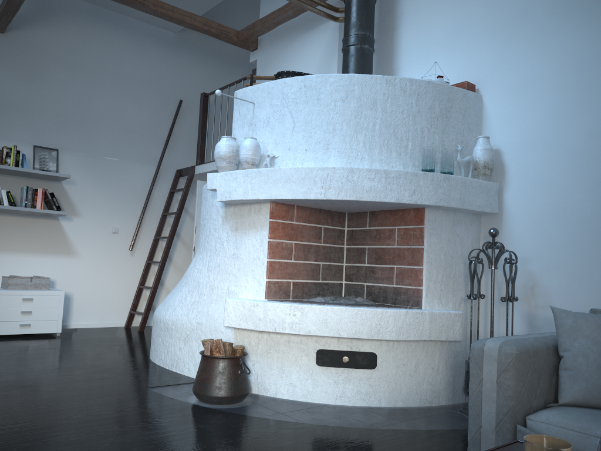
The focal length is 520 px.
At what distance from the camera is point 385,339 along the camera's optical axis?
135 inches

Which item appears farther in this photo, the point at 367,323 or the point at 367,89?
the point at 367,89

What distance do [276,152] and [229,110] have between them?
4615mm

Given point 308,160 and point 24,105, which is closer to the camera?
point 308,160

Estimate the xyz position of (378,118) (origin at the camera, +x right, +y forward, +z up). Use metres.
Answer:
(0.55, 3.70, 0.76)

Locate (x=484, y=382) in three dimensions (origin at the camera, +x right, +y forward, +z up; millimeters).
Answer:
(858, 2427, -732)

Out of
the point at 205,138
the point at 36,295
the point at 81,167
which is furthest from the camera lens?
the point at 205,138

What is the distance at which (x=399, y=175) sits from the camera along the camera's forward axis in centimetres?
353

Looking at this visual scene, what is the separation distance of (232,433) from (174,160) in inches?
213

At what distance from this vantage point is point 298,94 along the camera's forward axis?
3821mm

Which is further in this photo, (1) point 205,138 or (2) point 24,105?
(1) point 205,138

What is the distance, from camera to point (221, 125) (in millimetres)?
8089

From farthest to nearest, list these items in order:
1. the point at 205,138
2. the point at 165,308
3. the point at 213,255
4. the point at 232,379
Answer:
the point at 205,138 > the point at 165,308 > the point at 213,255 > the point at 232,379

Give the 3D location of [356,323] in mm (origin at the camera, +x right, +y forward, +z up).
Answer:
(370, 3438, -646)

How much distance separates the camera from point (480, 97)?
403 centimetres

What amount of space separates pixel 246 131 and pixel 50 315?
11.3 feet

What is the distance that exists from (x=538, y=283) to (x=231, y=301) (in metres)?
2.14

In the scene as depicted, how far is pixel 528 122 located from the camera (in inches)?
147

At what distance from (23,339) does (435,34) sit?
16.8 ft

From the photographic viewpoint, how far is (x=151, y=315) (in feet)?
23.8

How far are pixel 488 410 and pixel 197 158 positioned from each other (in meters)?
5.56

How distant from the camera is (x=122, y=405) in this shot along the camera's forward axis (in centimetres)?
322

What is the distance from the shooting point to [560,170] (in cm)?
353
